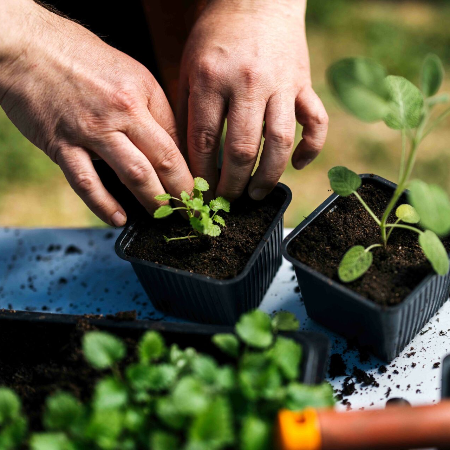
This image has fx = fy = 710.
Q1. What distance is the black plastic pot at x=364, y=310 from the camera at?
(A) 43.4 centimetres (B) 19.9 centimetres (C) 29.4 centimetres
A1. A

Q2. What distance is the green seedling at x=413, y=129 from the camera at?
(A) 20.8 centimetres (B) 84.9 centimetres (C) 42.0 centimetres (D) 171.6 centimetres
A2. C

